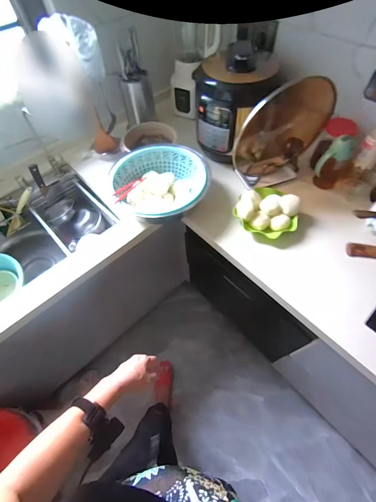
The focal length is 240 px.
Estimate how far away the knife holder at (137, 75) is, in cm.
99.2
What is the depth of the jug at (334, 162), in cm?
84.4
